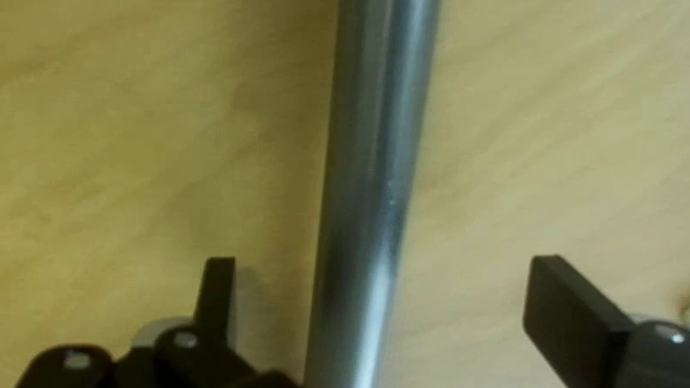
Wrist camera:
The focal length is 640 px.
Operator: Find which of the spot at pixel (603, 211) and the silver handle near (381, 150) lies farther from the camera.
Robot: the spot at pixel (603, 211)
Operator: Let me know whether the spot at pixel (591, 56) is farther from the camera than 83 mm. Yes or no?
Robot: yes
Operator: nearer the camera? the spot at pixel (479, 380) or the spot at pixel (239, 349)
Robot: the spot at pixel (239, 349)
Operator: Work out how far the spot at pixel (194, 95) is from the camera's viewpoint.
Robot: 151 mm
